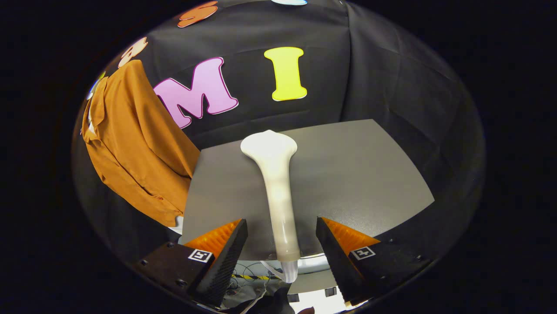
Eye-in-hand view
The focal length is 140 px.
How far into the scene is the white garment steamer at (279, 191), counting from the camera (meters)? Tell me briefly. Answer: The camera is separated from the white garment steamer at (279, 191) by 0.215 meters.
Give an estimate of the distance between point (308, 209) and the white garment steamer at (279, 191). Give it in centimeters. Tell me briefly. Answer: A string stretched from point (308, 209) to the white garment steamer at (279, 191) would measure 5.7 centimeters.
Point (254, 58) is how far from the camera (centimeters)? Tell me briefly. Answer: The z-distance from the camera to point (254, 58) is 40.0 centimeters.
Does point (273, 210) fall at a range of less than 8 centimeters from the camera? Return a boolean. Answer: false
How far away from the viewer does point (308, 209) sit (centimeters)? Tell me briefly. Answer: Point (308, 209) lies at roughly 21.4 centimeters from the camera.
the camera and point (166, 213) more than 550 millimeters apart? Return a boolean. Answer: false
